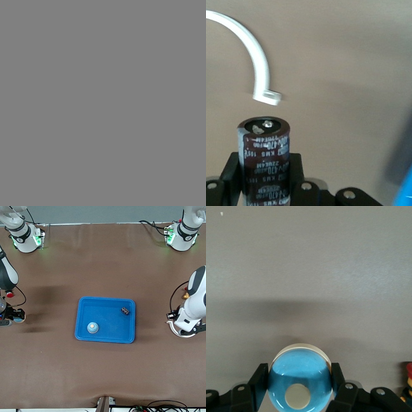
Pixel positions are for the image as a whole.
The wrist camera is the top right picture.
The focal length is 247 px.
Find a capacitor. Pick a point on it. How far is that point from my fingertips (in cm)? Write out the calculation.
Where the fingertips would meet: at (264, 175), depth ~ 16.4 cm
Capacitor: at (264, 171), depth ~ 13.1 cm
Ahead = object depth - fingertip depth = 13.1 - 16.4 = -3.3 cm
Right of the fingertips ~ 0.2 cm
Down from the fingertips ~ -1.5 cm
Straight-line distance = sqrt(ahead**2 + right**2 + down**2) = sqrt((-3.3)**2 + 0.2**2 + (-1.5)**2) = 3.6 cm
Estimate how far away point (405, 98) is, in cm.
31.3
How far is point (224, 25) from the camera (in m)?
0.300
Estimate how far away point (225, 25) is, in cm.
27.7
